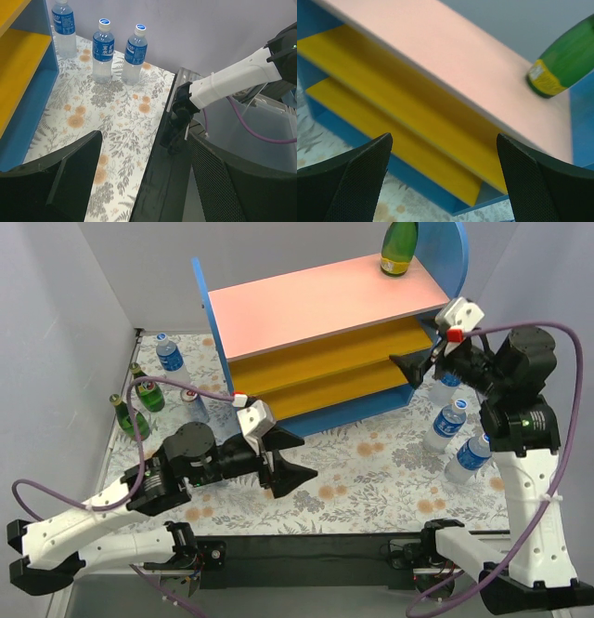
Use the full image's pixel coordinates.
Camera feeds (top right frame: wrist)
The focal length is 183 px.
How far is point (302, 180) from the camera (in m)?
0.056
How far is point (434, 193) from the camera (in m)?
0.539
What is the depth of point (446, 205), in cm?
53.2
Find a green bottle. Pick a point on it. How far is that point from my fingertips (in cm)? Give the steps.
Where the fingertips would meet: at (443, 136), depth ≈ 14.9 cm
Green bottle: at (559, 65), depth ≈ 26.1 cm
Ahead = object depth − fingertip depth = 26.1 − 14.9 = 11.2 cm
Right of the fingertips ≈ 16.6 cm
Down from the fingertips ≈ -8.9 cm
Straight-line distance = √(ahead² + right² + down²) = √(11.2² + 16.6² + (-8.9)²) = 21.9 cm
